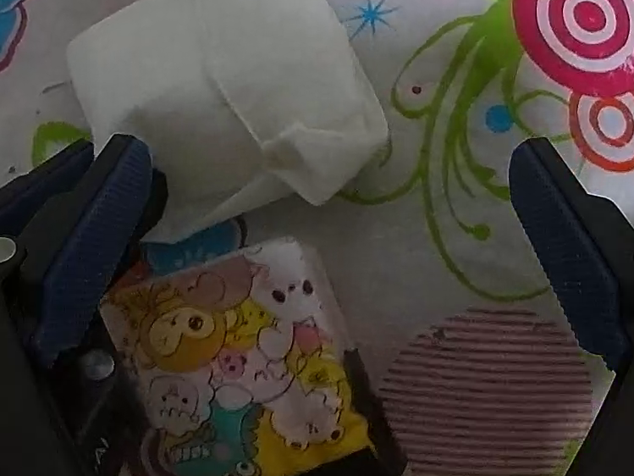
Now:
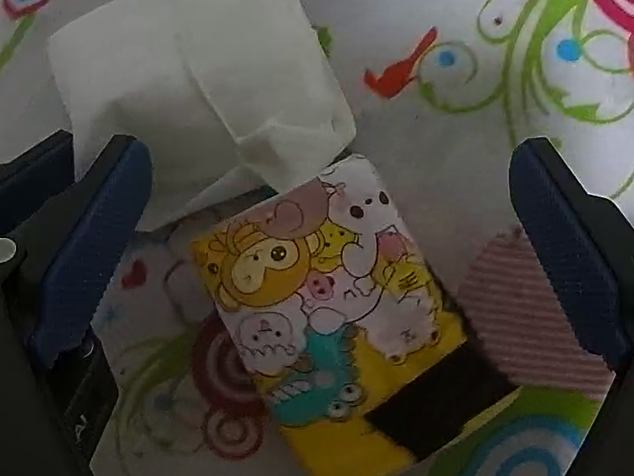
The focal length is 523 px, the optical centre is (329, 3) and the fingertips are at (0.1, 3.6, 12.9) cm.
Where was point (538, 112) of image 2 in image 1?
[463, 196]
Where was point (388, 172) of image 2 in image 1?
[314, 259]
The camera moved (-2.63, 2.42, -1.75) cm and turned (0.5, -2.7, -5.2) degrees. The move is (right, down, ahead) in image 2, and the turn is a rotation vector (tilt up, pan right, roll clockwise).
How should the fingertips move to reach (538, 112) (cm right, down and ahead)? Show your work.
In image 1: (463, 196)
Lens distortion: large, but it mostly cancels out here
Without the rotation = (463, 196) rotated by (-0.5, 2.7, 5.2) degrees = (471, 216)
Parallax in y = 216 − 112 = 104 px
Pixels from centre = 216 − 3 = 213 px
Depth = (focal length × move down − pixels from centre × move ahead) / parallax = (523 × 2.42 − 213 × (-1.75)) / 104 = (1265.66 − (-372.75)) / 104 = 1638.41 / 104 = 15.8 cm
Right of the camera ≈ 6.8 cm
Down from the camera ≈ 3.5 cm
From the fingertips = (right, down, depth) − fingertips = (6.8, 3.5, 15.8) − (0.1, 3.6, 12.9) = (6.7, -0.1, 2.9) cm
Would closing now pinch that exact spot? no
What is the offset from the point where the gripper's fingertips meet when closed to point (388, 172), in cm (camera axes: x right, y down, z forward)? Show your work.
In image 1: (314, 259)
Lens distortion: too large to triangulate
Depth by eye ≈ 14.6 cm
Right of the camera ≈ 1.7 cm
Down from the camera ≈ 4.9 cm
From the fingertips = (right, down, depth) − fingertips = (1.7, 4.9, 14.6) − (0.1, 3.6, 12.9) = (1.6, 1.3, 1.7) cm
Would closing now pinch that exact spot? maybe
